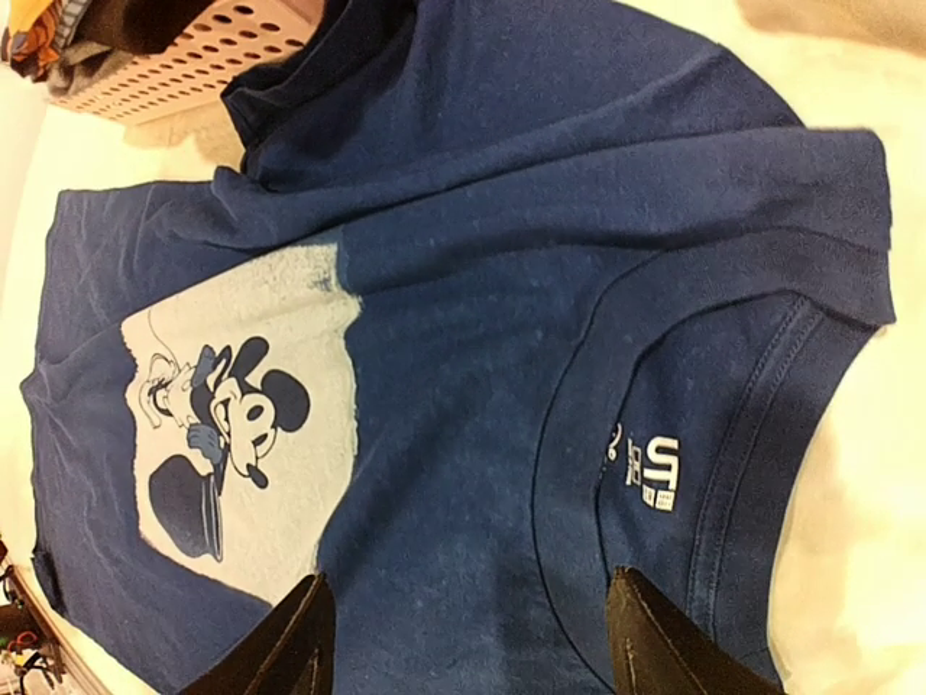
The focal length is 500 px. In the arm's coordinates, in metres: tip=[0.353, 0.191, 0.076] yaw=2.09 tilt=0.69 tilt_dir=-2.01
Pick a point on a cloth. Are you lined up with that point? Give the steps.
Cloth: at (88, 61)
Going straight down, the gripper lands at: (555, 528)
Offset right in the image ≈ -0.147 m
Offset up in the image ≈ 0.175 m
Image right, in the arm's axes = (cos(yaw), sin(yaw)) = (cos(2.09), sin(2.09)) = (-0.496, 0.868)
Image up, in the arm's axes = (-sin(yaw), cos(yaw)) = (-0.868, -0.496)
Move = offset right * image right + offset up * image up = -0.147 * (-0.496, 0.868) + 0.175 * (-0.868, -0.496) = (-0.079, -0.214) m
New position = tip + move = (0.353, 0.191) + (-0.079, -0.214) = (0.274, -0.023) m
Distance to move = sqrt((-0.079)^2 + (-0.214)^2) = 0.228 m
Lined up (within 0.02 m)? 0.228 >= 0.02, so no
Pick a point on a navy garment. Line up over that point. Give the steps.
Navy garment: at (612, 268)
Going straight down, the gripper lands at: (555, 528)
Offset right in the image ≈ 0.022 m
Offset up in the image ≈ 0.082 m
Image right, in the arm's axes = (cos(yaw), sin(yaw)) = (cos(2.09), sin(2.09)) = (-0.496, 0.868)
Image up, in the arm's axes = (-sin(yaw), cos(yaw)) = (-0.868, -0.496)
Move = offset right * image right + offset up * image up = 0.022 * (-0.496, 0.868) + 0.082 * (-0.868, -0.496) = (-0.082, -0.022) m
New position = tip + move = (0.353, 0.191) + (-0.082, -0.022) = (0.271, 0.169) m
Distance to move = sqrt((-0.082)^2 + (-0.022)^2) = 0.085 m
Lined up before the move (within 0.02 m)? 0.085 >= 0.02, so no
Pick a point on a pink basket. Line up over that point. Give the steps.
Pink basket: at (239, 35)
Going straight down, the gripper lands at: (555, 528)
Offset right in the image ≈ -0.108 m
Offset up in the image ≈ 0.195 m
Image right, in the arm's axes = (cos(yaw), sin(yaw)) = (cos(2.09), sin(2.09)) = (-0.496, 0.868)
Image up, in the arm's axes = (-sin(yaw), cos(yaw)) = (-0.868, -0.496)
Move = offset right * image right + offset up * image up = -0.108 * (-0.496, 0.868) + 0.195 * (-0.868, -0.496) = (-0.116, -0.190) m
New position = tip + move = (0.353, 0.191) + (-0.116, -0.190) = (0.237, 0.001) m
Distance to move = sqrt((-0.116)^2 + (-0.190)^2) = 0.223 m
Lined up before the move (within 0.02 m)? 0.223 >= 0.02, so no
